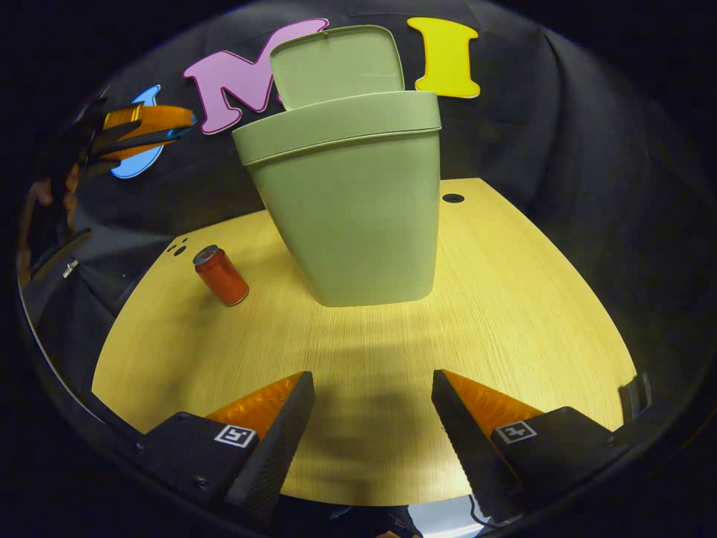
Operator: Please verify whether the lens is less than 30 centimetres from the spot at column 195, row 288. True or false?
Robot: False.
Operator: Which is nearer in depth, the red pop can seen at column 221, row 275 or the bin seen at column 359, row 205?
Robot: bin
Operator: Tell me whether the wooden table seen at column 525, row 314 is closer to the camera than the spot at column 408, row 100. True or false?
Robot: False.
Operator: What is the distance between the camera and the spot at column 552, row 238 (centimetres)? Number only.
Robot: 57.4
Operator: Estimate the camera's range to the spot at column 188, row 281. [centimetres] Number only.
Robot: 50.2
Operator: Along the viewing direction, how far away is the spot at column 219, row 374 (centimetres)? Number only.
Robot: 28.4
